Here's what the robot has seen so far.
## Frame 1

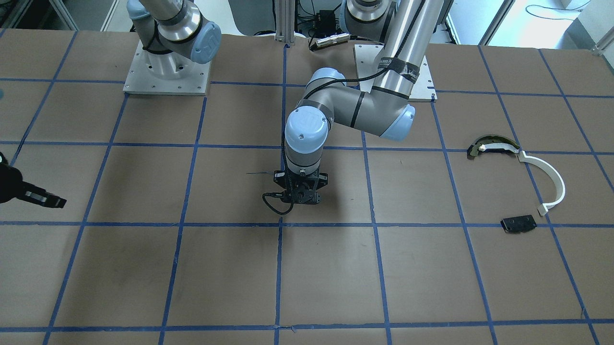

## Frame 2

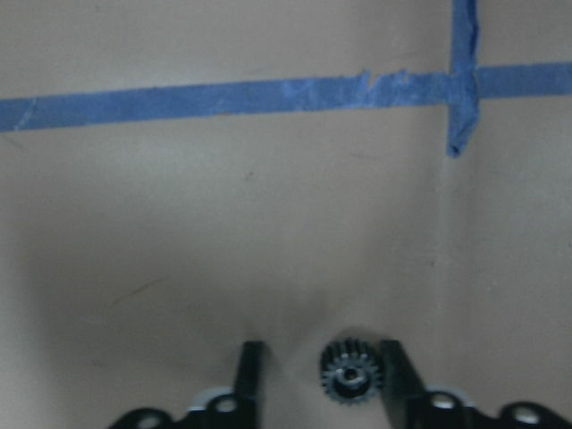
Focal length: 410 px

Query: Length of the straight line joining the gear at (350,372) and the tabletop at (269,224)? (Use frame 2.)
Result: 6.0 centimetres
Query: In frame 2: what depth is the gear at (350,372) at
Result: 14.6 centimetres
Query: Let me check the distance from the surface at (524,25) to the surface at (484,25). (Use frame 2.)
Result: 1.2 centimetres
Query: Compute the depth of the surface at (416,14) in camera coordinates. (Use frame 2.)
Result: 12.4 centimetres
